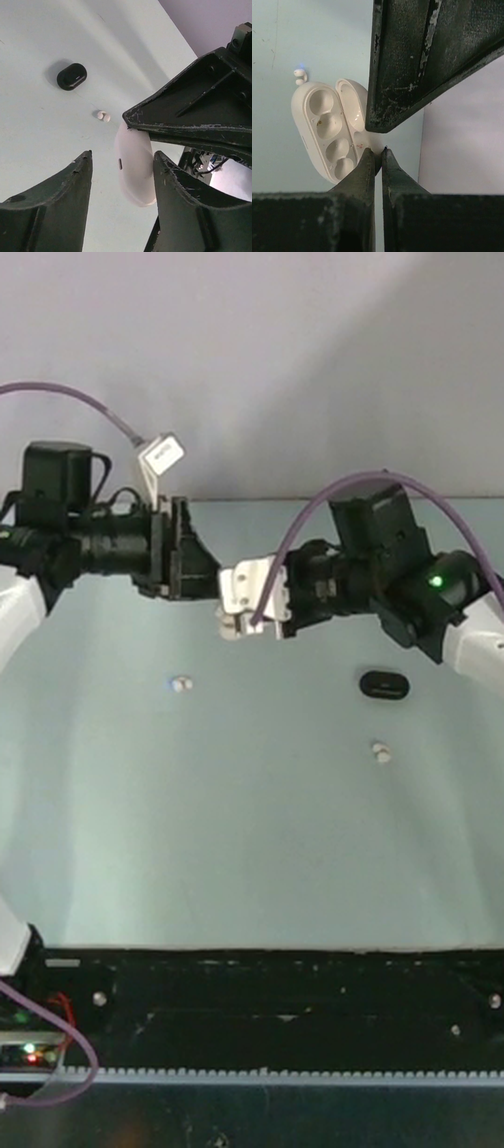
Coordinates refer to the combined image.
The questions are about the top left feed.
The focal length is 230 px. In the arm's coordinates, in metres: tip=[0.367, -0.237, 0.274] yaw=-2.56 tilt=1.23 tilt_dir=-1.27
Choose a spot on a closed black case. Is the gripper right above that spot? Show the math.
Closed black case: pixel (71, 76)
Where the gripper would land: (119, 155)
Error right in the image ≈ 0.063 m, ignoring height (the point only appears left of the landing spot because of the viewpoint)
Error up in the image ≈ 0.179 m
Image right, in the arm's axes = (cos(yaw), sin(yaw)) = (cos(-2.56), sin(-2.56)) = (-0.836, -0.549)
Image up, in the arm's axes = (-sin(yaw), cos(yaw)) = (0.549, -0.836)
Move = error right × image right + error up × image up = 0.063 × (-0.836, -0.549) + 0.179 × (0.549, -0.836) = (0.046, -0.184) m
Goal = tip + move = (0.367, -0.237) + (0.046, -0.184) = (0.413, -0.421) m
Distance to move = √(0.046² + (-0.184)²) = 0.190 m
Lined up (within 0.02 m)? 0.190 ≥ 0.02, so no
